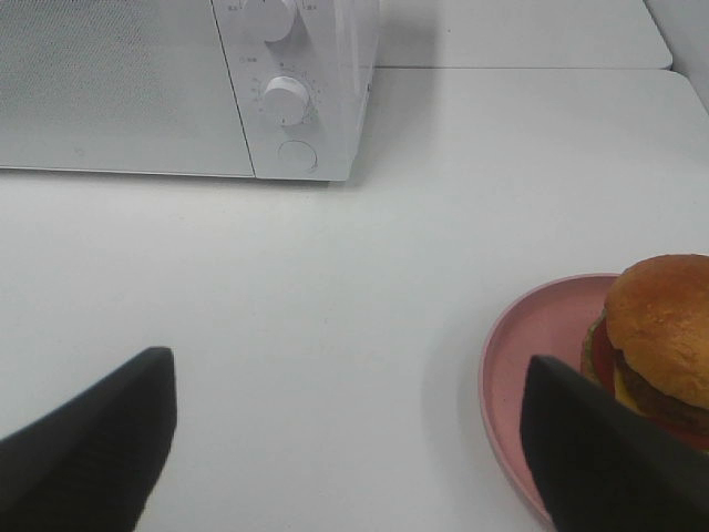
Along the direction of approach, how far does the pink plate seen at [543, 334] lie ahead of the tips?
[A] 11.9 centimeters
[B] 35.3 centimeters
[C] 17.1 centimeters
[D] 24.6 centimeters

D

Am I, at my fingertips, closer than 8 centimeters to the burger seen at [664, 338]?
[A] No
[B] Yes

A

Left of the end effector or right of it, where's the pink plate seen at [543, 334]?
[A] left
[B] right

B

